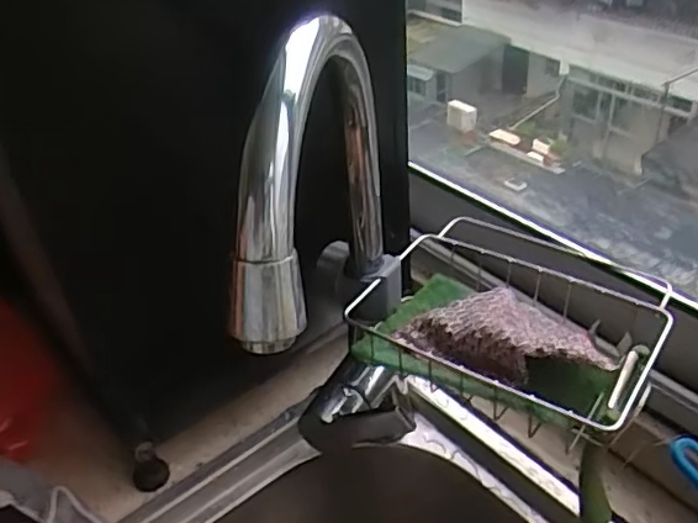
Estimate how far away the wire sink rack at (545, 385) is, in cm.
44.6
